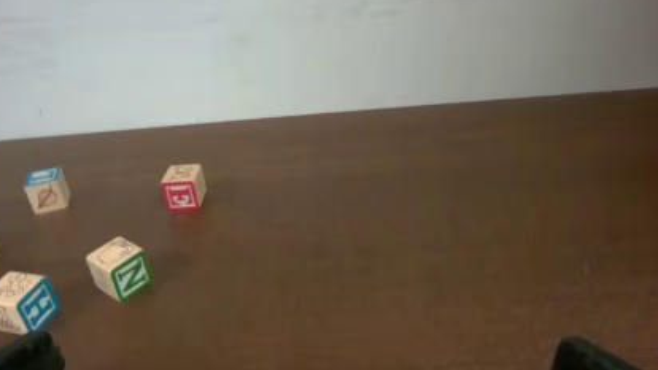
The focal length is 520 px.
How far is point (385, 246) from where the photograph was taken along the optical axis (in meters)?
0.394

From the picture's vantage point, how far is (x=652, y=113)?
560mm

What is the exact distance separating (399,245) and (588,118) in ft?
0.988

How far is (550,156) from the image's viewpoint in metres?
0.495

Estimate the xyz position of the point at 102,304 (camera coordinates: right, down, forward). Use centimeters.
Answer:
(-16.1, 8.5, 35.9)

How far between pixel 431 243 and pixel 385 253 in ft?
0.119

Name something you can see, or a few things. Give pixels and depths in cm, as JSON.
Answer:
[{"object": "blocks", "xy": [119, 267], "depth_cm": 35.2}]

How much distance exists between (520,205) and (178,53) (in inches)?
15.64

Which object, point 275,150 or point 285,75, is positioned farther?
point 285,75

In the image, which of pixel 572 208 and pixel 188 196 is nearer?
pixel 572 208

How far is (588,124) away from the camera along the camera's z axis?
0.549 meters

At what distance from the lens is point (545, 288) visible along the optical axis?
0.347 metres

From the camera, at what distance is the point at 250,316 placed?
1.116ft

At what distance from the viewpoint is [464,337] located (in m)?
0.315

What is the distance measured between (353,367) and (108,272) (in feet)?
0.583

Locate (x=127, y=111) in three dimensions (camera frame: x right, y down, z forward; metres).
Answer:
(-0.245, -0.089, 0.614)

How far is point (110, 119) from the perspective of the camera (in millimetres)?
620

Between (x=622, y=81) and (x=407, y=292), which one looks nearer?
(x=407, y=292)
